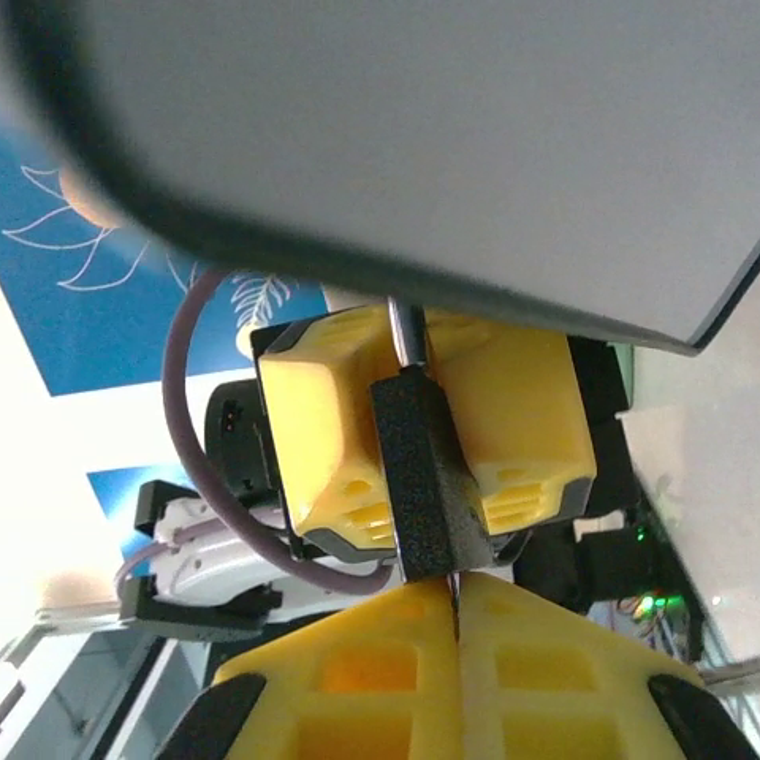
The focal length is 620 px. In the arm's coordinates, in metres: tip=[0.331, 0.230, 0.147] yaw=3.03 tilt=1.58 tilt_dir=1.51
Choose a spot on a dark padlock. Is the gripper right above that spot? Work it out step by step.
Dark padlock: at (429, 475)
Going straight down, the gripper lands: right of the image
Gap right in the image ~ -0.022 m
Gap up in the image ~ -0.002 m
Image right, in the arm's axes = (cos(yaw), sin(yaw)) = (cos(3.03), sin(3.03)) = (-0.994, 0.111)
Image up, in the arm's axes = (-sin(yaw), cos(yaw)) = (-0.111, -0.994)
Move = gap right * image right + gap up * image up = -0.022 * (-0.994, 0.111) + (-0.002) * (-0.111, -0.994) = (0.022, 0.000) m
Goal = tip + move = (0.331, 0.230) + (0.022, 0.000) = (0.353, 0.230) m
Distance to move = sqrt(0.022**2 + 0.000**2) = 0.022 m
Lined up (within 0.02 m)? 0.022 >= 0.02, so no
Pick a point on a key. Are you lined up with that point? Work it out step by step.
Key: at (455, 605)
Going straight down, the gripper lands: right of the image
Gap right in the image ~ -0.011 m
Gap up in the image ~ 0.011 m
Image right, in the arm's axes = (cos(yaw), sin(yaw)) = (cos(3.03), sin(3.03)) = (-0.994, 0.111)
Image up, in the arm's axes = (-sin(yaw), cos(yaw)) = (-0.111, -0.994)
Move = gap right * image right + gap up * image up = -0.011 * (-0.994, 0.111) + 0.011 * (-0.111, -0.994) = (0.010, -0.012) m
Goal = tip + move = (0.331, 0.230) + (0.010, -0.012) = (0.341, 0.218) m
Distance to move = sqrt(0.010**2 + (-0.012)**2) = 0.016 m
Lined up (within 0.02 m)? 0.016 < 0.02, so yes
